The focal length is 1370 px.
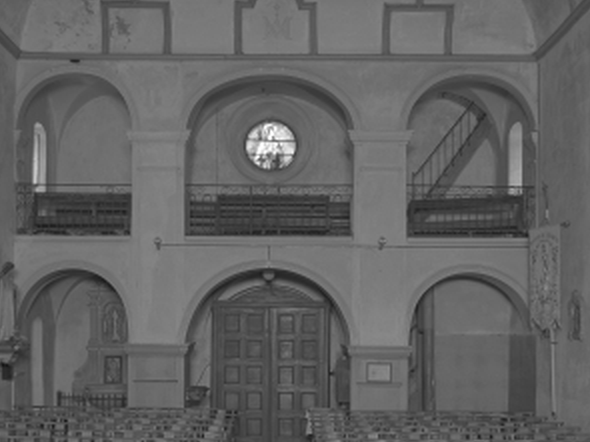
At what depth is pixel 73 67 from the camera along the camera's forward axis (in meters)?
24.4

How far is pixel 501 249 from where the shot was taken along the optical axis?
24722 millimetres

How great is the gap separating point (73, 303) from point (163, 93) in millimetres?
5483

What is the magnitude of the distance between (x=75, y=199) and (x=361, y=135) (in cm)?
535

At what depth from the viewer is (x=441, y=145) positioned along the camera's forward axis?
92.4 ft

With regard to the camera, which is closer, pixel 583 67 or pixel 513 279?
pixel 583 67

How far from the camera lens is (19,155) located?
81.4ft

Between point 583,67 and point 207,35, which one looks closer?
point 583,67

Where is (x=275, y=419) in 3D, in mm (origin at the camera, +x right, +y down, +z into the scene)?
(-393, 3811, 26767)

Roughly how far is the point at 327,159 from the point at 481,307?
13.9ft

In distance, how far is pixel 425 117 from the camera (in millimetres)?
28424

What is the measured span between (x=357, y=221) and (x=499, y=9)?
458 centimetres

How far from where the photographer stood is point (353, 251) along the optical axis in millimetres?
24649

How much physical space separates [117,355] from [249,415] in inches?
116

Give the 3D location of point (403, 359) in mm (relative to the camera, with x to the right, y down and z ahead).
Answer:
(1905, 2426, 24462)

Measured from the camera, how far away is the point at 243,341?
88.6 ft

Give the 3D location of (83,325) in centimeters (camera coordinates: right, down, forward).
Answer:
(-428, 209, 2771)

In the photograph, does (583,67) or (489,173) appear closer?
(583,67)

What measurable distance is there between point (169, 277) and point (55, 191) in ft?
13.1

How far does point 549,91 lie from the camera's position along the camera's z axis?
23411 millimetres

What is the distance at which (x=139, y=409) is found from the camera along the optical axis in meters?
22.4
